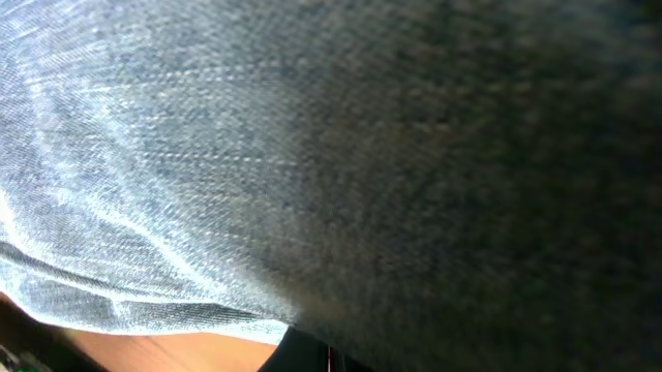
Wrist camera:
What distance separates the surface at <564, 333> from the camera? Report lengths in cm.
6.2
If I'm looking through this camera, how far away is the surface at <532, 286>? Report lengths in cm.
6.3
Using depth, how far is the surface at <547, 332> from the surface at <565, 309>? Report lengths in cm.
0.6
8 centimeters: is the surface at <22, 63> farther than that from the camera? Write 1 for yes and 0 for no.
1
